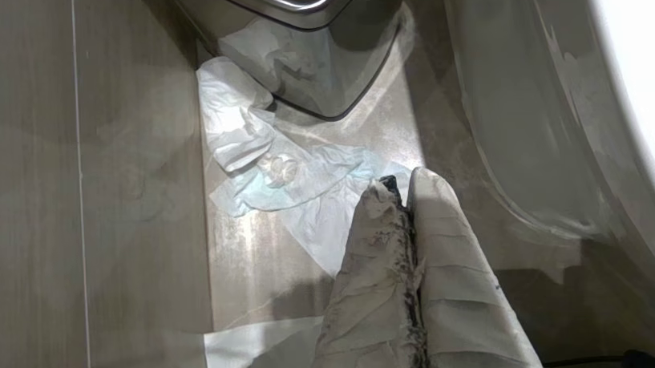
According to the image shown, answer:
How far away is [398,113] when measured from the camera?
0.668 meters

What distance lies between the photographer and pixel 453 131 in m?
0.663

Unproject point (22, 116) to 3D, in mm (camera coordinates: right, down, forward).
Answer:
(-188, -41, 333)

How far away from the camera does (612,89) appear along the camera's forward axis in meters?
0.248

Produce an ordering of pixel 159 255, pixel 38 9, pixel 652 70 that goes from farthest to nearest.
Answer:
pixel 159 255 → pixel 38 9 → pixel 652 70

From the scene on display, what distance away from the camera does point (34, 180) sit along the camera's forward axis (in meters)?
0.337

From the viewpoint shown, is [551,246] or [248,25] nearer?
[248,25]

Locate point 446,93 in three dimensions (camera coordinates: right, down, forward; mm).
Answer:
(153, -114, 668)

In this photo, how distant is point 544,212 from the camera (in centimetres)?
61.7

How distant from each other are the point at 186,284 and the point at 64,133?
0.247 metres

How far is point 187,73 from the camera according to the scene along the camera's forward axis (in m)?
0.646

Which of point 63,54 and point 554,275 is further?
point 554,275

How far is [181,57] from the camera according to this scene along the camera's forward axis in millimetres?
634

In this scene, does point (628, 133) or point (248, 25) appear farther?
point (248, 25)

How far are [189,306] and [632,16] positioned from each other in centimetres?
49.1

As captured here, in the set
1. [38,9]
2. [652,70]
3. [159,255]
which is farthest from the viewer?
[159,255]

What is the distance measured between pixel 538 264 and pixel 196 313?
414mm

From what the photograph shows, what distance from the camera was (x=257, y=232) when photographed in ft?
2.146

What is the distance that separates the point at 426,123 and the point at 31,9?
0.446 meters

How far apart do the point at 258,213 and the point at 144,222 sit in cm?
18.6

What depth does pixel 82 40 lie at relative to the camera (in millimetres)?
416

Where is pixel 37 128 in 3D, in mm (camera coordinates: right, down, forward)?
(-187, -35, 346)
